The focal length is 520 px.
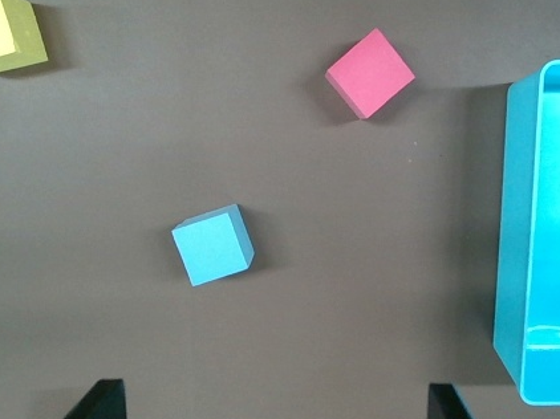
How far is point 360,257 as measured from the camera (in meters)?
0.559

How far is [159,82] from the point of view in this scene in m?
0.541

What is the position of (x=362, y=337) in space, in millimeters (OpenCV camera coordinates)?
(94, 144, 573)

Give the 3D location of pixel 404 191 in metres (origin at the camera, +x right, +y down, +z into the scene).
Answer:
(0.134, -0.019, 0.545)

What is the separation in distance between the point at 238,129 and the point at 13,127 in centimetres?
23.6

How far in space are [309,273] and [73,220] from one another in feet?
0.859

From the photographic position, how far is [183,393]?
59.4 centimetres

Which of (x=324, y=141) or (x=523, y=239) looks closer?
(x=523, y=239)

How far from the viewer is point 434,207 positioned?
0.546 meters

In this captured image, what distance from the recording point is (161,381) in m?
0.593

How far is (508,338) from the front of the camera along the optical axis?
0.506m

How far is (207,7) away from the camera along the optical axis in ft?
1.727

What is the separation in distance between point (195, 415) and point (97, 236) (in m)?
0.233

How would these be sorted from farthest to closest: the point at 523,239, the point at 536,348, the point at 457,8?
the point at 536,348 > the point at 457,8 > the point at 523,239

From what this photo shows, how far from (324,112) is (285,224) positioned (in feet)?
0.416

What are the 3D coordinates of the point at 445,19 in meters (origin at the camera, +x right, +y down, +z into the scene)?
(0.170, -0.196, 0.515)

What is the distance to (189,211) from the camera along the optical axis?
56.1 centimetres

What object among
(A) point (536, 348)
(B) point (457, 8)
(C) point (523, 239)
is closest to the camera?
(C) point (523, 239)

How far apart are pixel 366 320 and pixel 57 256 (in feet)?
1.138

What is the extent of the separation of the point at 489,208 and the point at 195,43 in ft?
1.169

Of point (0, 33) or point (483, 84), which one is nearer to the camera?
point (0, 33)

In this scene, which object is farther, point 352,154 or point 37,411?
point 37,411

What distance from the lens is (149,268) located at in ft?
1.880
